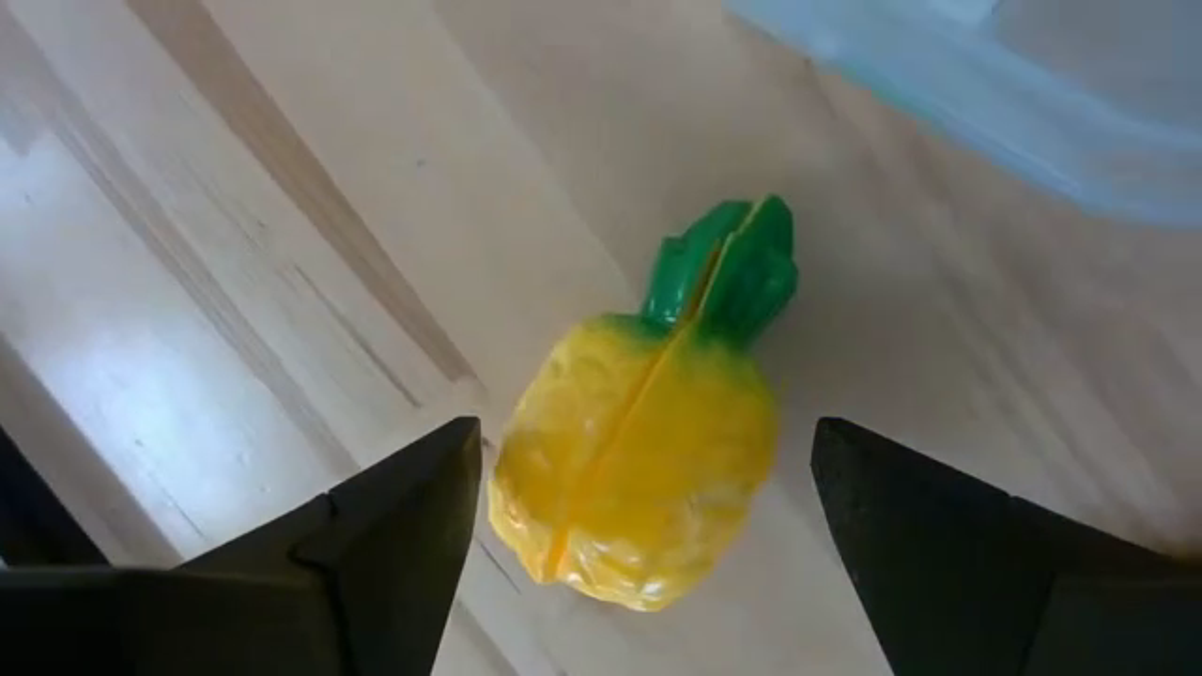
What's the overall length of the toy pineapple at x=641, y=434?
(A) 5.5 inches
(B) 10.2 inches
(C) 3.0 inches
C
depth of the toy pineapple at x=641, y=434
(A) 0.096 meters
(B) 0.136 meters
A
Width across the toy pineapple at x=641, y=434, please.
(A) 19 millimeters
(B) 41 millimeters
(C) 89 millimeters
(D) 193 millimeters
B
